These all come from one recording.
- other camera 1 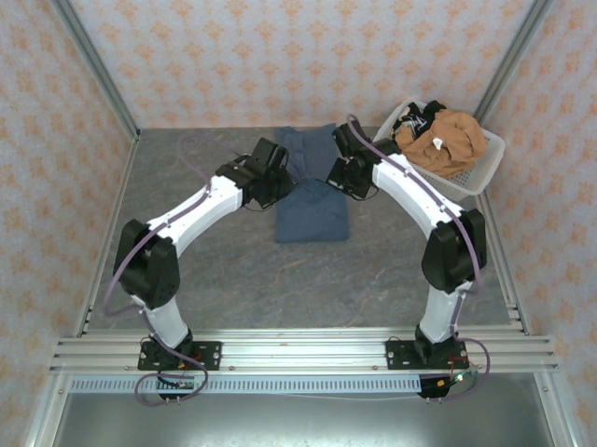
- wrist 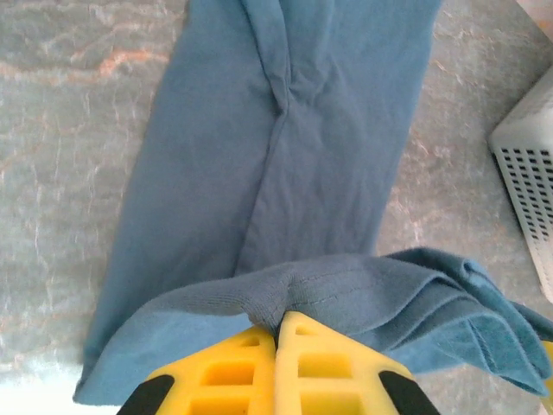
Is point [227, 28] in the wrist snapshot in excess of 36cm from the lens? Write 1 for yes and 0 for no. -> 0
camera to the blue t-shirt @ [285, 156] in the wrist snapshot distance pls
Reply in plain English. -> The distance from the camera to the blue t-shirt @ [285, 156] in the wrist snapshot comes out to 26.2cm.
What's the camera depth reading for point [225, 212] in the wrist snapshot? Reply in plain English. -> In camera coordinates, point [225, 212] in the wrist snapshot has a depth of 24.2cm.
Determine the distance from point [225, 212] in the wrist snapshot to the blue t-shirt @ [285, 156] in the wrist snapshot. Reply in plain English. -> The straight-line distance between point [225, 212] in the wrist snapshot and the blue t-shirt @ [285, 156] in the wrist snapshot is 6.4cm.
